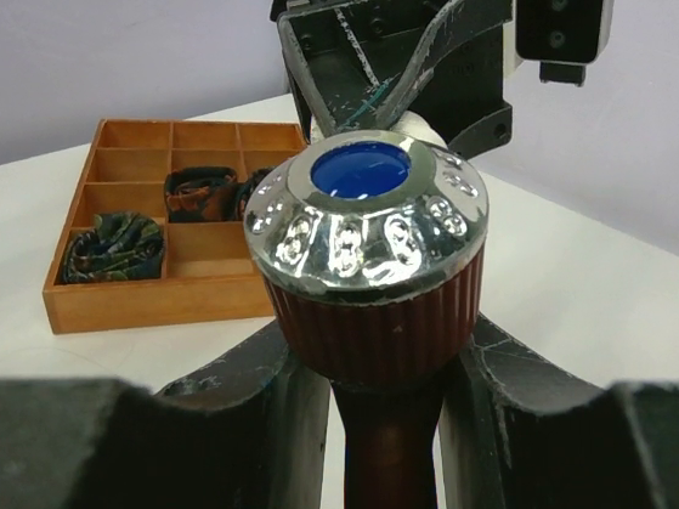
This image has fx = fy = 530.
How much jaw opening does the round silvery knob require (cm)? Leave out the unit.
3.5
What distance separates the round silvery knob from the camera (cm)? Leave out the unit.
7.4
